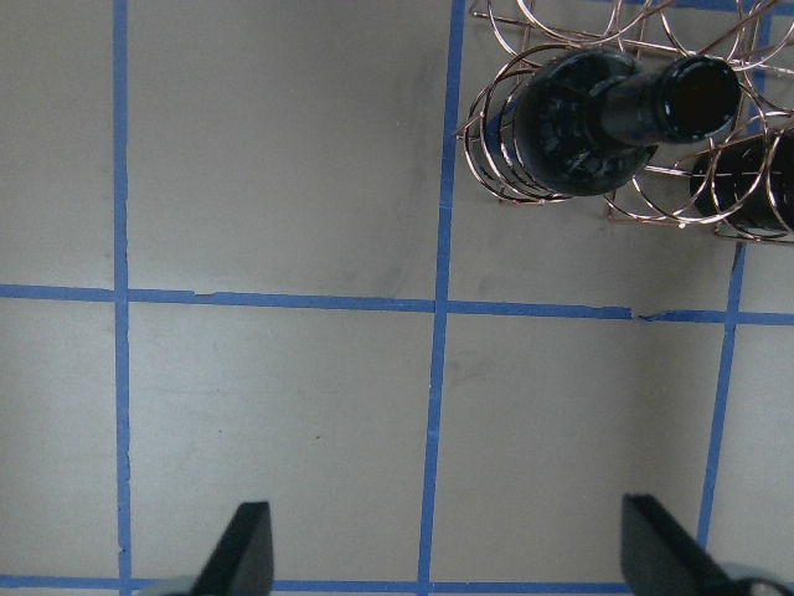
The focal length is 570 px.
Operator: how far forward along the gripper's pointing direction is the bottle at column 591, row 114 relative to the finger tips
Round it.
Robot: For the fingertips to be even with the bottle at column 591, row 114, the arm must advance 10 centimeters.
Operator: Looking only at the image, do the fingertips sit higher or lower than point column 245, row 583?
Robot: In the image, the fingertips appear higher than point column 245, row 583.
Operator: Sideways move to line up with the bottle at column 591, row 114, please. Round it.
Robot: The left/right gap between the gripper fingers and the bottle at column 591, row 114 measures 7 centimeters right.
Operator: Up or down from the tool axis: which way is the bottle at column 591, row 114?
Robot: In the end effector's frame, the vertical direction toward the bottle at column 591, row 114 is up.
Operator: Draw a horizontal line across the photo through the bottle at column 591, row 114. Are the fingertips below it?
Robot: Yes.
